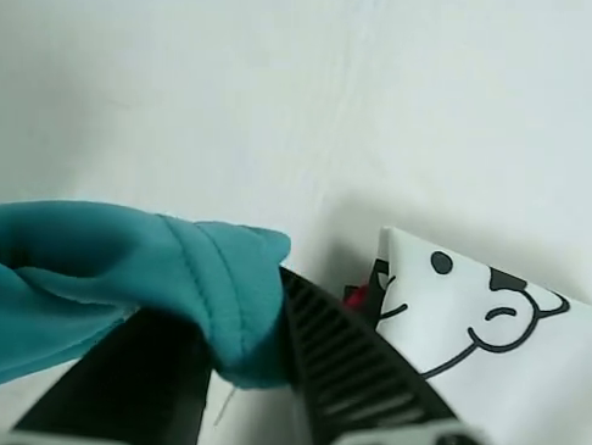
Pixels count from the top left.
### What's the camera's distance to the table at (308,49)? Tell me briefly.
Roughly 24.7 cm.

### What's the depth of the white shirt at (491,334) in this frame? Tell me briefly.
I'd estimate 21.3 cm.

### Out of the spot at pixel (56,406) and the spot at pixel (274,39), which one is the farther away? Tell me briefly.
The spot at pixel (274,39) is deeper.

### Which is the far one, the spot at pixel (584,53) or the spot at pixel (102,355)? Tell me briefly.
The more distant is the spot at pixel (584,53).

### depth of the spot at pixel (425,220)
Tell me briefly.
The camera is 26.1 cm from the spot at pixel (425,220).

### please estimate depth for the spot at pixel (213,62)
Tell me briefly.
It's about 23.5 cm away.

